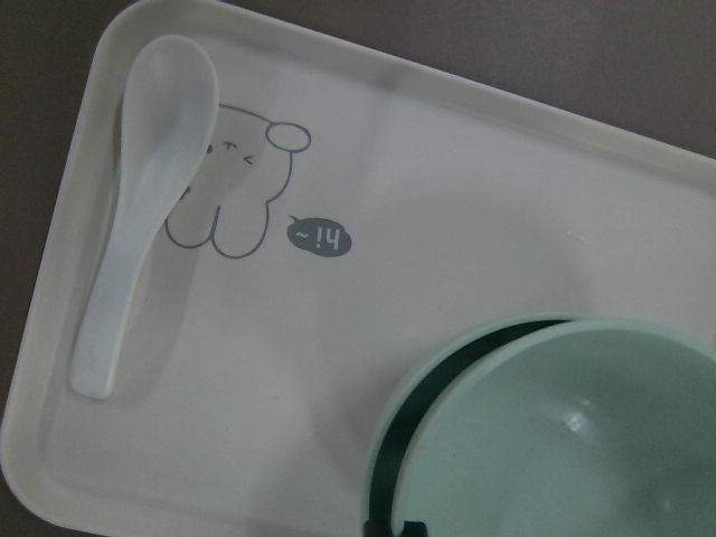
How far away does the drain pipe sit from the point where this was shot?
This image doesn't seem to have a drain pipe in it.
Quick check: how far is point <192, 272> from the white spoon at <147, 223>?
1.1 inches
Locate a small rabbit drawing with one point.
<231, 184>
